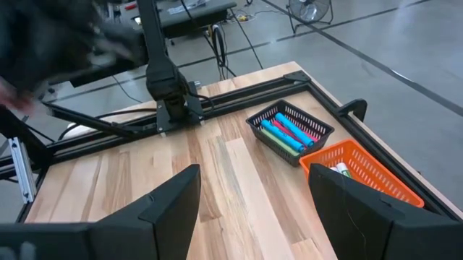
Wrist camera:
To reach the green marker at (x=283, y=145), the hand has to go right.
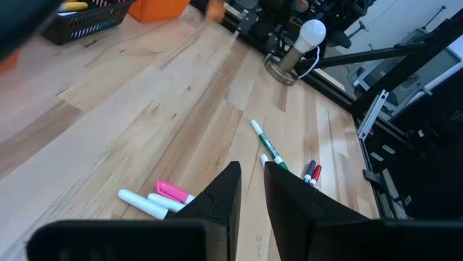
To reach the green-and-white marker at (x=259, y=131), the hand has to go right.
